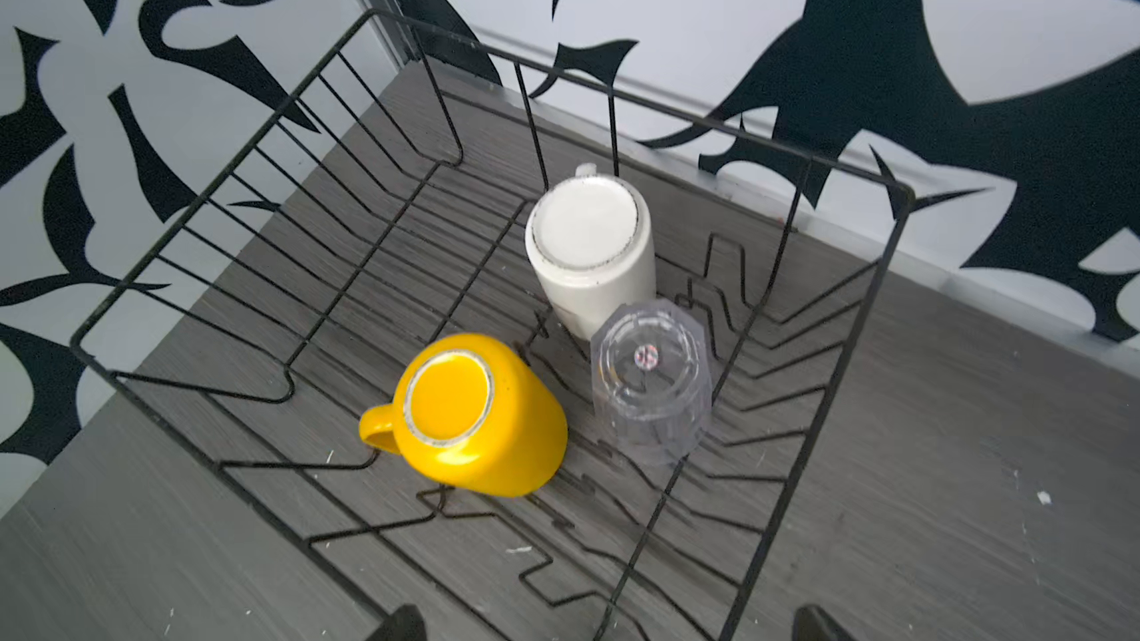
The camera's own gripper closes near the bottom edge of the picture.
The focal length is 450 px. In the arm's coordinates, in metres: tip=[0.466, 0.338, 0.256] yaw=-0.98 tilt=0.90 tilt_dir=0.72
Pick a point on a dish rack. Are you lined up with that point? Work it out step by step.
Dish rack: pixel (579, 590)
Going straight down, the gripper lands at: (671, 599)
Error right in the picture ≈ -0.063 m
Error up in the picture ≈ 0.005 m
Picture right, in the arm's axes = (cos(yaw), sin(yaw)) = (cos(-0.98), sin(-0.98)) = (0.557, -0.830)
Picture up, in the arm's axes = (-sin(yaw), cos(yaw)) = (0.830, 0.557)
Move = error right × picture right + error up × picture up = -0.063 × (0.557, -0.830) + 0.005 × (0.830, 0.557) = (-0.031, 0.055) m
Goal = tip + move = (0.466, 0.338) + (-0.031, 0.055) = (0.435, 0.393) m
Length of the move = √((-0.031)² + 0.055²) = 0.063 m
Lined up (within 0.02 m)? 0.063 ≥ 0.02, so no
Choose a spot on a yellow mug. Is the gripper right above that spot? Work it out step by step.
Yellow mug: pixel (472, 421)
Going straight down, the gripper lands at: (671, 599)
Error right in the picture ≈ -0.091 m
Error up in the picture ≈ 0.078 m
Picture right, in the arm's axes = (cos(yaw), sin(yaw)) = (cos(-0.98), sin(-0.98)) = (0.557, -0.830)
Picture up, in the arm's axes = (-sin(yaw), cos(yaw)) = (0.830, 0.557)
Move = error right × picture right + error up × picture up = -0.091 × (0.557, -0.830) + 0.078 × (0.830, 0.557) = (0.014, 0.119) m
Goal = tip + move = (0.466, 0.338) + (0.014, 0.119) = (0.480, 0.457) m
Length of the move = √(0.014² + 0.119²) = 0.120 m
Lined up (within 0.02 m)? 0.120 ≥ 0.02, so no
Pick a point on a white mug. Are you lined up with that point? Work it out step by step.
White mug: pixel (587, 237)
Going straight down, the gripper lands at: (671, 599)
Error right in the picture ≈ -0.037 m
Error up in the picture ≈ 0.187 m
Picture right, in the arm's axes = (cos(yaw), sin(yaw)) = (cos(-0.98), sin(-0.98)) = (0.557, -0.830)
Picture up, in the arm's axes = (-sin(yaw), cos(yaw)) = (0.830, 0.557)
Move = error right × picture right + error up × picture up = -0.037 × (0.557, -0.830) + 0.187 × (0.830, 0.557) = (0.135, 0.135) m
Goal = tip + move = (0.466, 0.338) + (0.135, 0.135) = (0.601, 0.473) m
Length of the move = √(0.135² + 0.135²) = 0.191 m
Lined up (within 0.02 m)? 0.191 ≥ 0.02, so no
